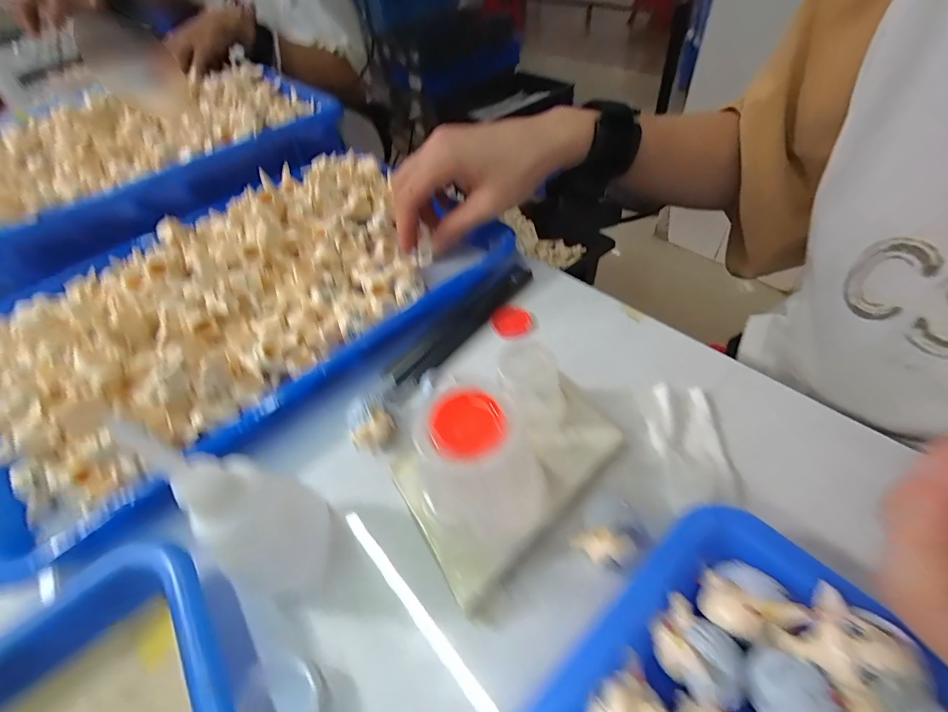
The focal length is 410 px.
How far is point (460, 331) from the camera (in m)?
0.264
